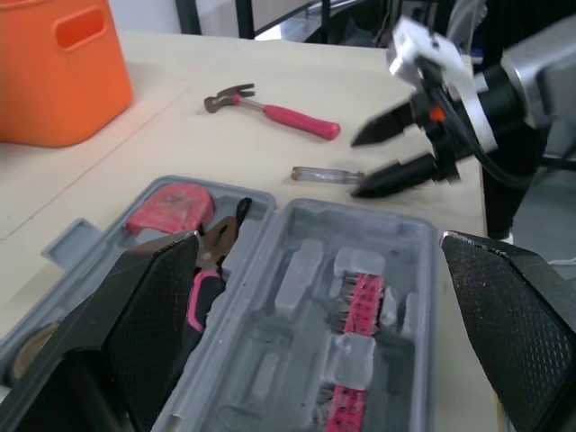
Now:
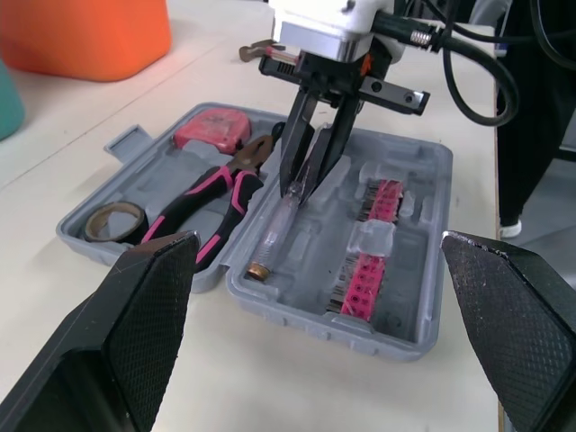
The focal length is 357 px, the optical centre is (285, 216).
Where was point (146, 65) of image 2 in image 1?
[103, 124]
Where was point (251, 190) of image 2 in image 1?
[211, 297]
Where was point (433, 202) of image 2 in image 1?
[417, 301]
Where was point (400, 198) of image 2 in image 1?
[380, 298]
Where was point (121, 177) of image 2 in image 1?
[63, 286]
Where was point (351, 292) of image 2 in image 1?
out of view
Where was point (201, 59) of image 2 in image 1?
[164, 112]
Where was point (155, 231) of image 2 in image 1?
hidden
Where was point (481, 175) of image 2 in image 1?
hidden
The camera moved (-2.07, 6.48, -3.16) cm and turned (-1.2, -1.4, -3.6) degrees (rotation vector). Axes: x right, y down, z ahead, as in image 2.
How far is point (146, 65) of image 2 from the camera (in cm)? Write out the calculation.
Same point in image 1: (103, 124)
Lens distortion: small
With the camera's turn undone = (103, 124) rotated by (1.2, 1.4, 3.6) degrees = (119, 106)
Shift in y = 106 - 65 = 41 px
Pixels from centre = 106 - 216 = -110 px
Depth = (focal length · move down - pixels from centre · move ahead) / shift = (357 · 6.48 - (-110) · (-3.16)) / 41 = (2313.36 - 347.6) / 41 = 1965.76 / 41 = 47.9 cm
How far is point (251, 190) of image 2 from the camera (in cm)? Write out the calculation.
Same point in image 1: (211, 297)
Lens distortion: small
With the camera's turn undone = (211, 297) rotated by (1.2, 1.4, 3.6) degrees = (216, 284)
Shift in y = 284 - 190 = 94 px
Pixels from centre = 284 - 216 = 68 px
Depth = (focal length · move down - pixels from centre · move ahead) / shift = (357 · 6.48 - 68 · (-3.16)) / 94 = (2313.36 - (-214.88)) / 94 = 2528.24 / 94 = 26.9 cm
